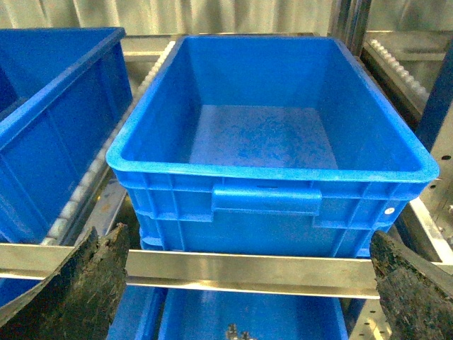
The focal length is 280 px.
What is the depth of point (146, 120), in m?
0.36
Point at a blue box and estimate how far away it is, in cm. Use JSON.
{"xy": [262, 145], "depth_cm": 57.4}
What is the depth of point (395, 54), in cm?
97.6
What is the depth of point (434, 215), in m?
0.47
